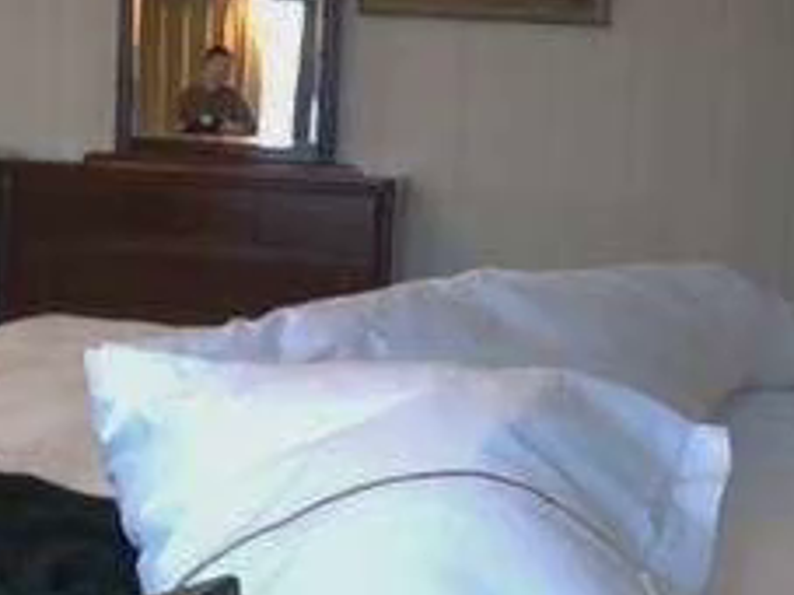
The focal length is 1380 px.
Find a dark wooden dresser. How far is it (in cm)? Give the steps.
Location: (106, 236)
Endpoints: (2, 237), (393, 244)
Size in the image = √((393 - 2)² + (244 - 237)²) = 391 px
Physical size ≈ 108.0 cm
Depth = focal length · physical size / size in the image = 1380 · 108.0 / 391 = 381.2 cm
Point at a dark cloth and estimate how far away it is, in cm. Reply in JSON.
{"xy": [5, 565], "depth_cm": 102.5}
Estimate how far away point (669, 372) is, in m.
1.694
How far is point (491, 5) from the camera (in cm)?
413.4
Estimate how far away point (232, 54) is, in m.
4.145
